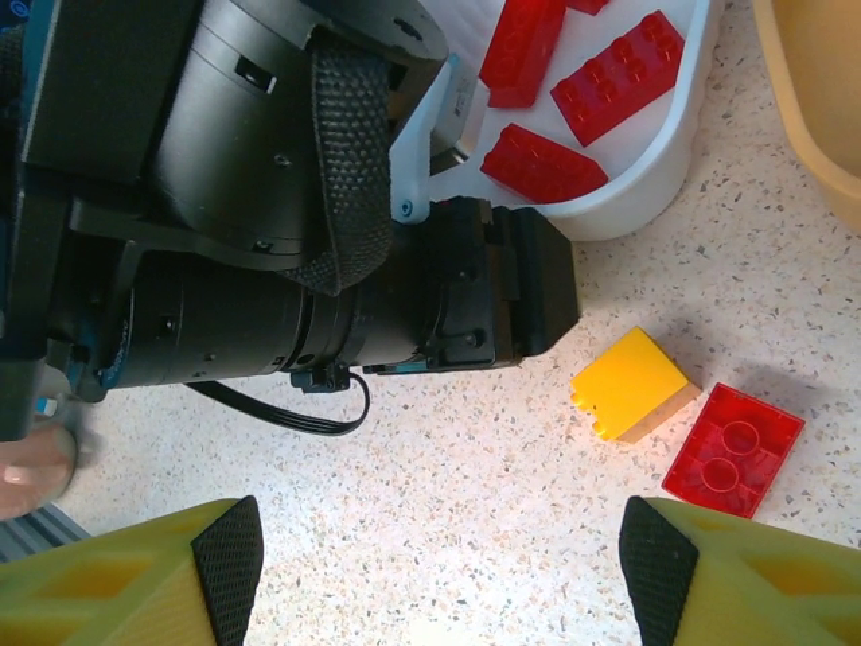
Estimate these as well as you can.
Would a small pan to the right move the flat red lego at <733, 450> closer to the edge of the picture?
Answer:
no
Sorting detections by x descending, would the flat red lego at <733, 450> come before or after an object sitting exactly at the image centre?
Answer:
before
